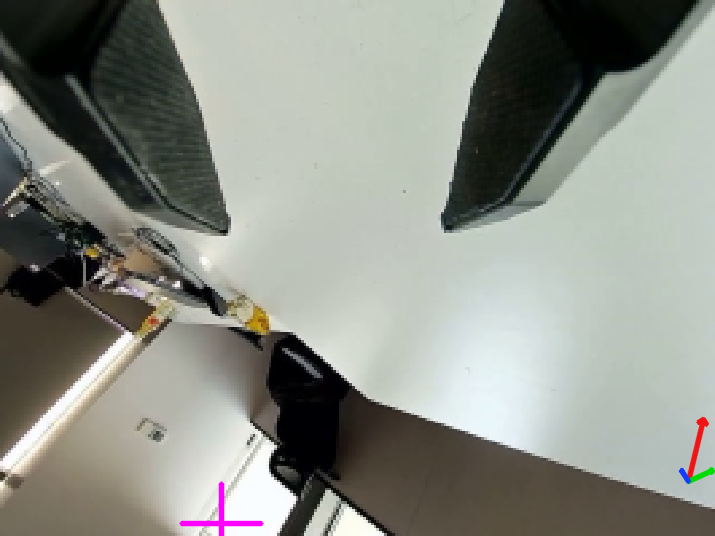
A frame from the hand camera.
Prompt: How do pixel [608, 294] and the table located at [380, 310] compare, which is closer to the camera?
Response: pixel [608, 294]

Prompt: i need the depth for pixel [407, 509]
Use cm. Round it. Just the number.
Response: 120

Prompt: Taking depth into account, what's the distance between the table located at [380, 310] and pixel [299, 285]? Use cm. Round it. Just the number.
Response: 13

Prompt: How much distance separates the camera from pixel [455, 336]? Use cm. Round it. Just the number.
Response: 34

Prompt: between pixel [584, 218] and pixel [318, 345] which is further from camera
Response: pixel [318, 345]

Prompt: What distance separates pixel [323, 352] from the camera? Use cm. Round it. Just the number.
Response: 67

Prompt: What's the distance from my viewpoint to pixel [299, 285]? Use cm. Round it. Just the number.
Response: 47

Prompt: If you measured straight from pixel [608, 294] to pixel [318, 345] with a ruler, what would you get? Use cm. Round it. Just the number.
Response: 52

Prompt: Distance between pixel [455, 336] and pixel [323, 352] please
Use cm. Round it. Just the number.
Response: 38

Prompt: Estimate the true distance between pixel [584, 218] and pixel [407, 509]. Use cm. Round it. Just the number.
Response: 140

